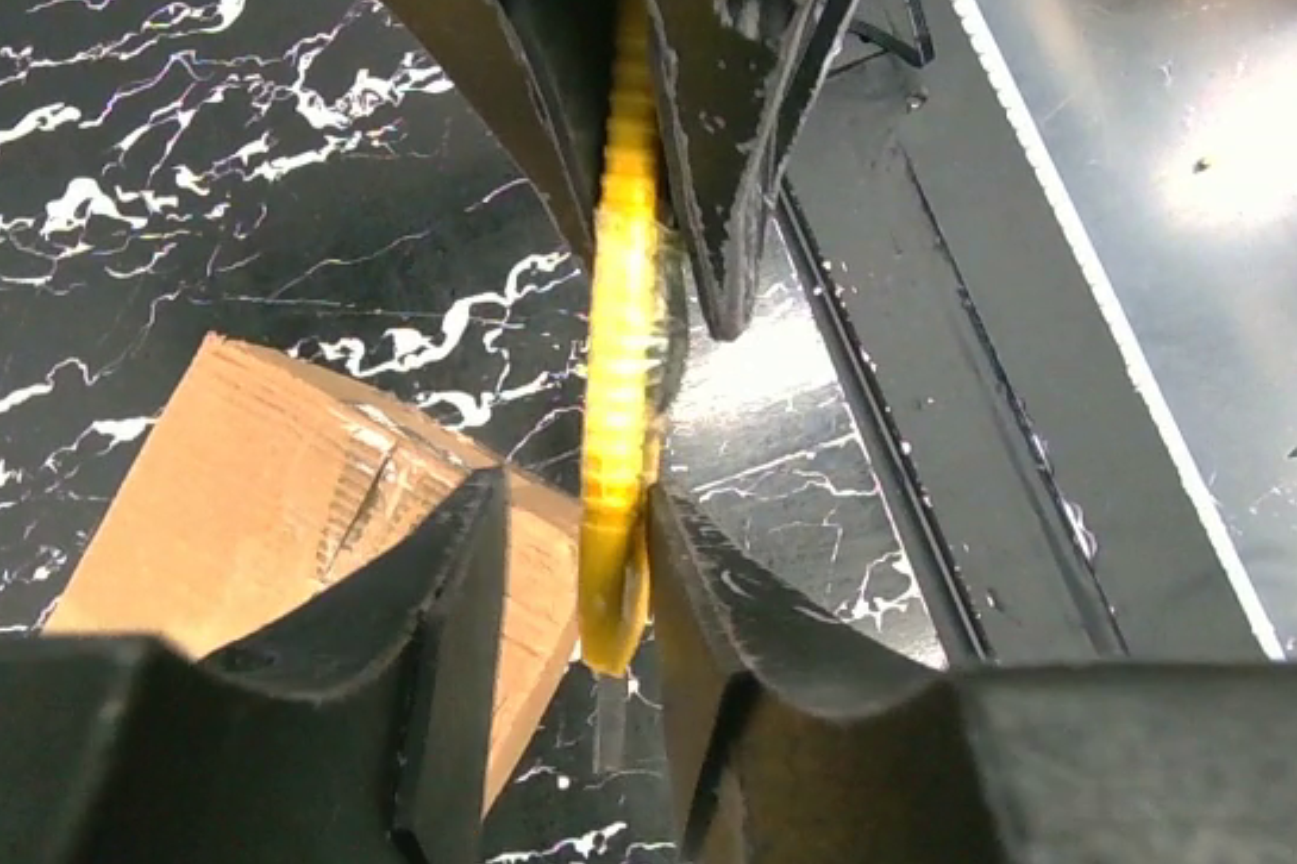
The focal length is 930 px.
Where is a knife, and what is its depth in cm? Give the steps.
Position in the image: (624, 353)
Opposite edges: (588, 319), (671, 324)
Size in the image = sqrt((671 - 588)^2 + (324 - 319)^2) = 83 px
Physical size: about 1.3 cm
Depth = focal length * physical size / size in the image = 930 * 1.3 / 83 = 14.6 cm
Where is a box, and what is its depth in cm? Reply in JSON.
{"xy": [279, 493], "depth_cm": 29.5}
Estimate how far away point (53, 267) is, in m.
0.496
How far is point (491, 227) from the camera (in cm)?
48.7
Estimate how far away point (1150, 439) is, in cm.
45.4
